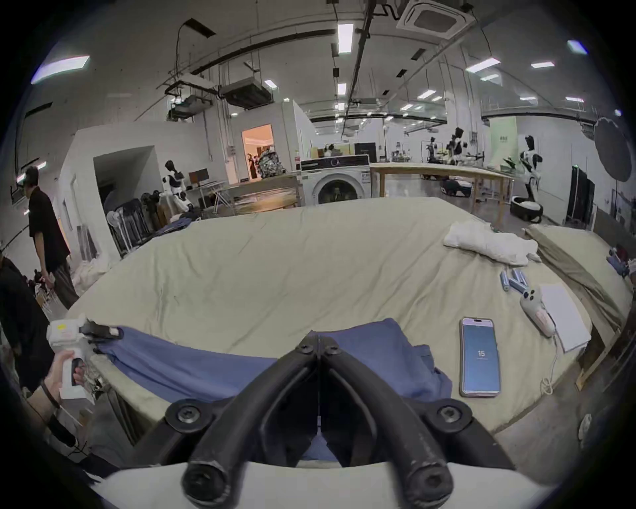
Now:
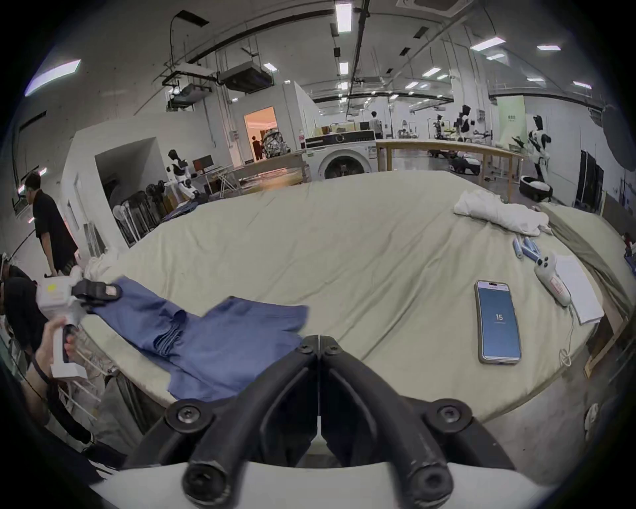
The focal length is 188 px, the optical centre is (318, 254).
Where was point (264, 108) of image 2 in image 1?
[262, 126]
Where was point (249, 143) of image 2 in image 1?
[246, 160]
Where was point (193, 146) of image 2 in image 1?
[190, 159]
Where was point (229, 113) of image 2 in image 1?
[228, 127]
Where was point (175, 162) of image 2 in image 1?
[171, 173]
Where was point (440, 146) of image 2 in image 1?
[432, 170]
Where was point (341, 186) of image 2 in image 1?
[335, 214]
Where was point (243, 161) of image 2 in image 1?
[238, 178]
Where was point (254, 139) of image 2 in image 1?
[251, 156]
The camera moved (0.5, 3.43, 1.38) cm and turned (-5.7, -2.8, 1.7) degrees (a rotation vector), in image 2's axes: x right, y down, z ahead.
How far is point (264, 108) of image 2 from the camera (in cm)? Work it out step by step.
Same point in image 1: (262, 126)
Lens distortion: too large to triangulate
Estimated depth ≈ 505.5 cm
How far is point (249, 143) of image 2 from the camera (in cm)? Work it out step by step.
Same point in image 1: (246, 160)
Lens distortion: too large to triangulate
Estimated depth ≈ 574.1 cm
